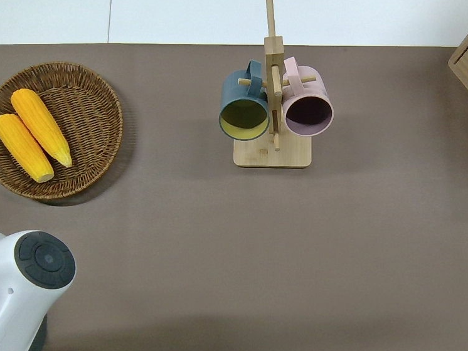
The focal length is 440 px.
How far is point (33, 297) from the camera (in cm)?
44.0
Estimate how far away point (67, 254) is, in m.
0.486
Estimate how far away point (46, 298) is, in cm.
45.1
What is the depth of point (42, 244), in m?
0.465
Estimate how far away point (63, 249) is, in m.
0.484
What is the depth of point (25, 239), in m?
0.453
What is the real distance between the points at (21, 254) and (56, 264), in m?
0.036
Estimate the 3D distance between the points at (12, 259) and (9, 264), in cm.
0.5
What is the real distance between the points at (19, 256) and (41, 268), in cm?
2.3
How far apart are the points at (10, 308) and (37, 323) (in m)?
0.034
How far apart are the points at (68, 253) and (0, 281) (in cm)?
7.1
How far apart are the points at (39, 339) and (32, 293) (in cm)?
6.2
